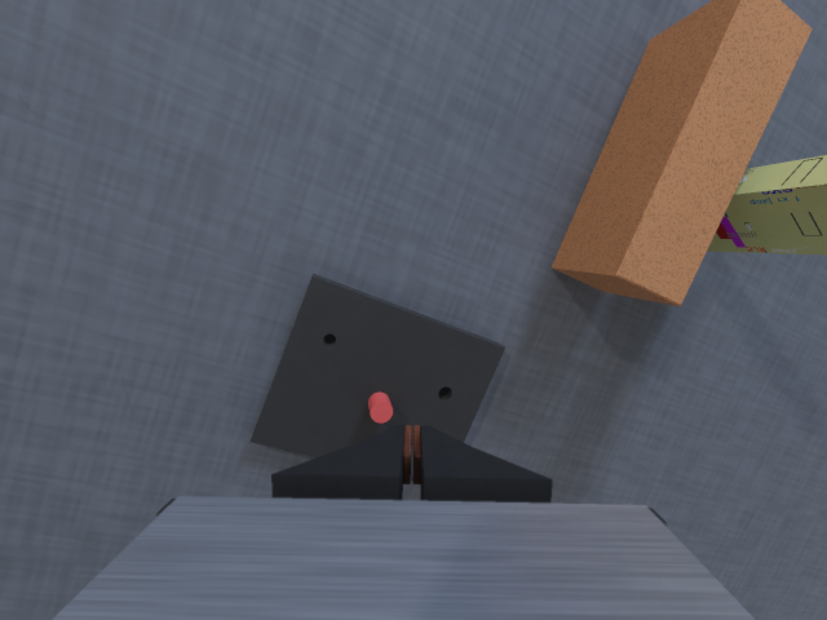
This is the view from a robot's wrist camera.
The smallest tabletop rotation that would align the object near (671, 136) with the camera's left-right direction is 68 deg.
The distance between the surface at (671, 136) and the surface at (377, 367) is 17cm.
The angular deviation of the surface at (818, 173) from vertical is 0 deg.
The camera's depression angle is 73 deg.
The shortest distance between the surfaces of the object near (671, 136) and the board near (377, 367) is 5cm.
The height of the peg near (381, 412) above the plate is 1cm.
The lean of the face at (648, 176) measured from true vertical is 0 deg.
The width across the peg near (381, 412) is 1cm.
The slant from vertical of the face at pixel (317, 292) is 90 deg.
